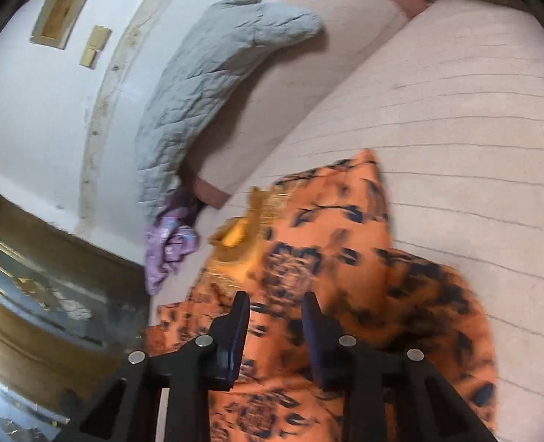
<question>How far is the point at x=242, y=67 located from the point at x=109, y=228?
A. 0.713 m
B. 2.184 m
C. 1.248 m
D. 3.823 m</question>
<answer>C. 1.248 m</answer>
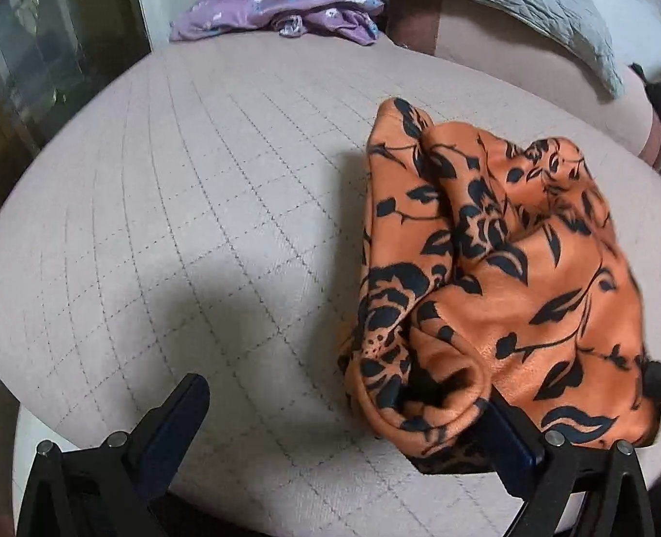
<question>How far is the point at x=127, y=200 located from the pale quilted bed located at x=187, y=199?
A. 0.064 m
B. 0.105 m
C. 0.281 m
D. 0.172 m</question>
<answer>A. 0.064 m</answer>
